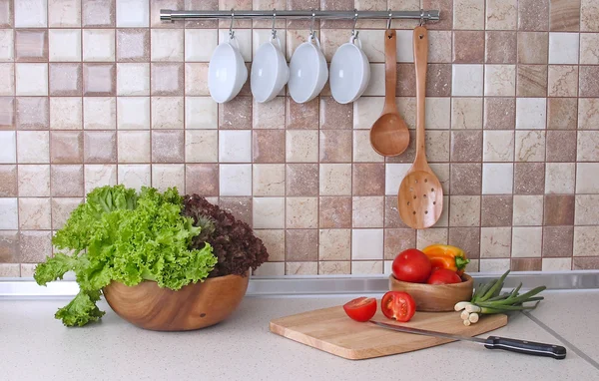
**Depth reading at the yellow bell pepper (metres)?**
About 1.70 meters.

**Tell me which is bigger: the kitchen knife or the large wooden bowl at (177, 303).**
The kitchen knife.

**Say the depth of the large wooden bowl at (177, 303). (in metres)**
About 1.50 meters.

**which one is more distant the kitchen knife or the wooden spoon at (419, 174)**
The wooden spoon.

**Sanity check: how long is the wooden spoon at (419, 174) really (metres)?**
About 0.33 meters.

